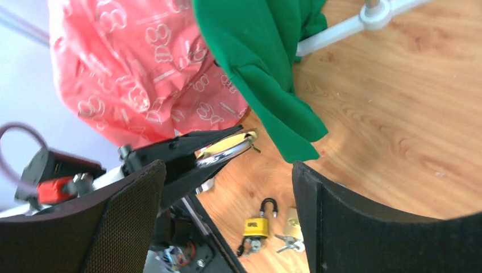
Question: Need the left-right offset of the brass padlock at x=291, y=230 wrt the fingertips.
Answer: I'd say 103 mm right.

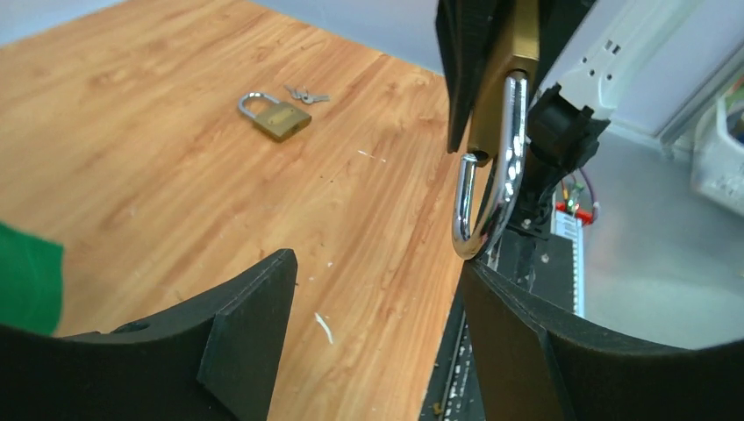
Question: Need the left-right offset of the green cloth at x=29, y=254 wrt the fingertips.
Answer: I'd say 189 mm left.

